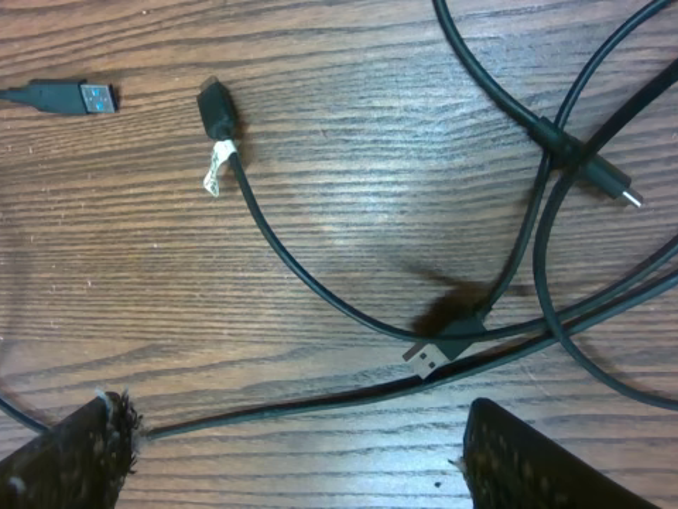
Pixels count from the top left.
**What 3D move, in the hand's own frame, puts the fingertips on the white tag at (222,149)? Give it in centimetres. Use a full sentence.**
In the end effector's own frame, reaching the white tag at (222,149) takes a move of 3.2 cm to the left, 3.5 cm up and 10.1 cm forward.

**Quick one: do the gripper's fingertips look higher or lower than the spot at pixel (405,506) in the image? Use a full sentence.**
The gripper's fingertips are higher in the image.

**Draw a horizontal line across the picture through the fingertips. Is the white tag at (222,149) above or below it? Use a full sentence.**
The white tag at (222,149) appears above the fingertips in the picture.

